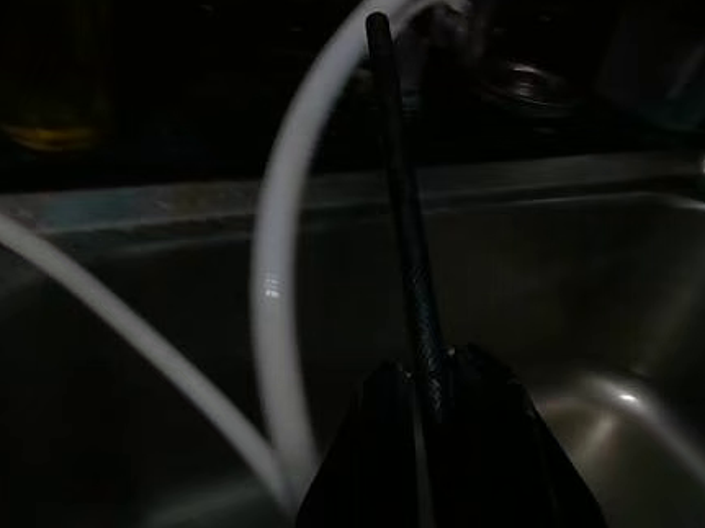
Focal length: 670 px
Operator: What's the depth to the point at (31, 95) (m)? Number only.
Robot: 0.302
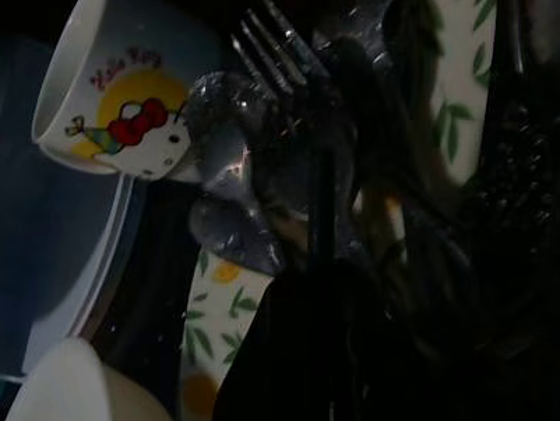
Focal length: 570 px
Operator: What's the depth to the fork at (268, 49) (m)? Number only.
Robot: 0.162
